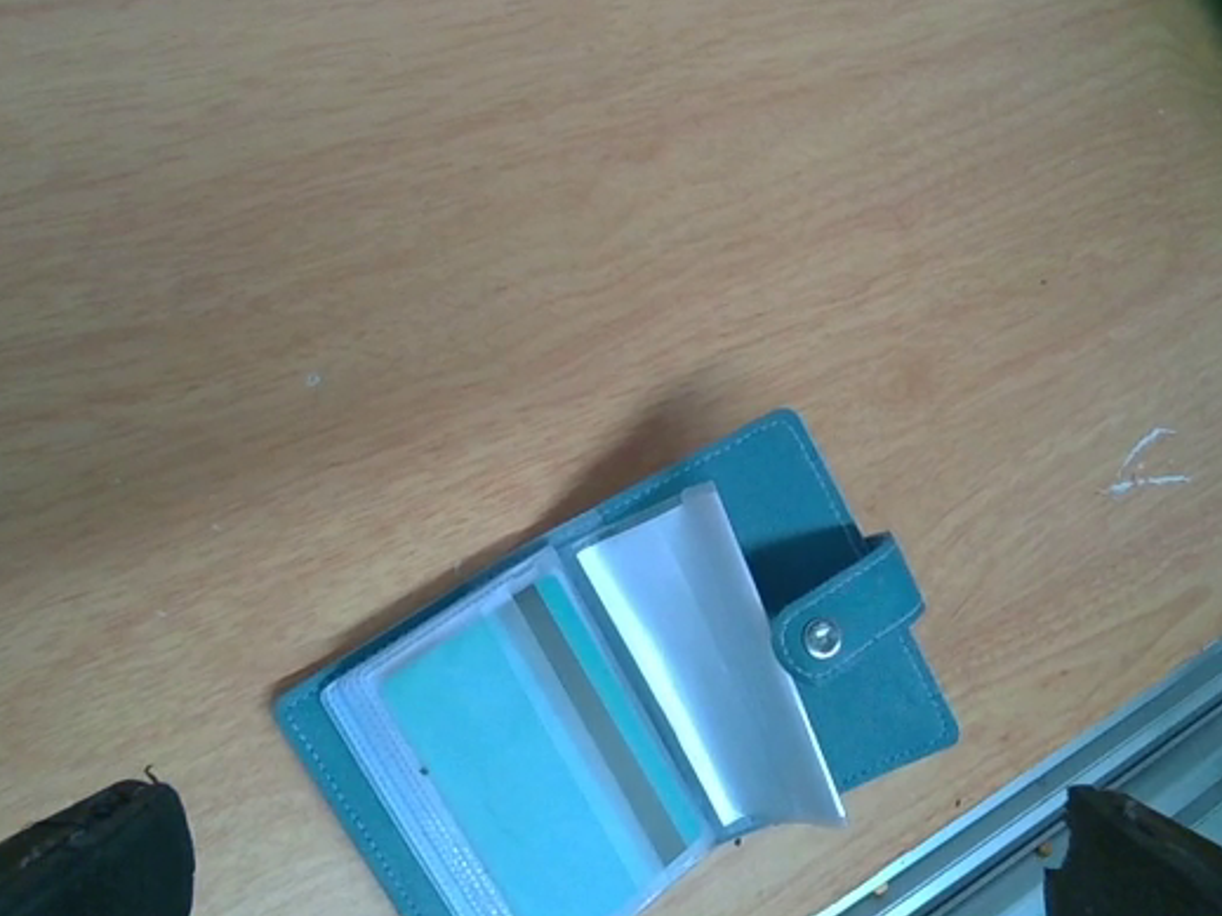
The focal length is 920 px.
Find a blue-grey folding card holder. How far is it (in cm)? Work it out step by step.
Location: (674, 676)
Endpoints: (375, 868), (898, 553)
Span in pixels = sqrt((898 - 375)^2 + (868 - 553)^2) = 611 px
Actual span ≈ 15.2 cm
Distance from the camera = focal length * actual span / span in pixels = 920 * 15.2 / 611 = 22.9 cm
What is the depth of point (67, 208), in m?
0.22
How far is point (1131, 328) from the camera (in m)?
0.35
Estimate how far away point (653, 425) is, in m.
0.27
